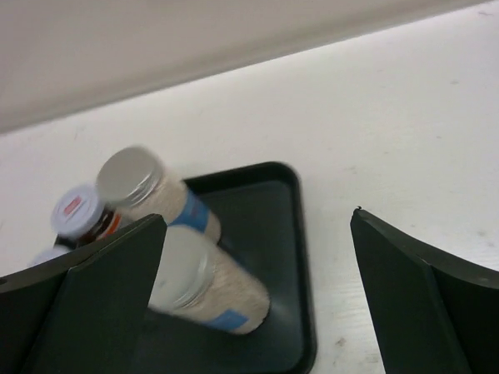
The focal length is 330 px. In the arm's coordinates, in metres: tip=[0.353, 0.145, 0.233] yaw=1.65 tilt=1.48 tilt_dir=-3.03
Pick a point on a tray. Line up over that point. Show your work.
Tray: at (254, 199)
Spot straight below the gripper: (330, 316)
Error right in the image ≈ -0.078 m
Error up in the image ≈ 0.142 m
Image right, in the arm's axes = (cos(yaw), sin(yaw)) = (cos(1.65), sin(1.65)) = (-0.079, 0.997)
Image up, in the arm's axes = (-sin(yaw), cos(yaw)) = (-0.997, -0.079)
Move = error right × image right + error up × image up = -0.078 × (-0.079, 0.997) + 0.142 × (-0.997, -0.079) = (-0.135, -0.089) m
Target = tip + move = (0.353, 0.145) + (-0.135, -0.089) = (0.218, 0.056) m
Length of the move = √((-0.135)² + (-0.089)²) = 0.162 m
Lined up already (within 0.02 m)? 0.162 ≥ 0.02, so no
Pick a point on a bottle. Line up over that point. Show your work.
Bottle: at (136, 184)
Spot straight below the gripper: (330, 316)
Error right in the image ≈ -0.131 m
Error up in the image ≈ 0.084 m
Image right, in the arm's axes = (cos(yaw), sin(yaw)) = (cos(1.65), sin(1.65)) = (-0.079, 0.997)
Image up, in the arm's axes = (-sin(yaw), cos(yaw)) = (-0.997, -0.079)
Move = error right × image right + error up × image up = -0.131 × (-0.079, 0.997) + 0.084 × (-0.997, -0.079) = (-0.073, -0.137) m
Target = tip + move = (0.353, 0.145) + (-0.073, -0.137) = (0.280, 0.008) m
Length of the move = √((-0.073)² + (-0.137)²) = 0.155 m
Lined up already (within 0.02 m)? 0.155 ≥ 0.02, so no
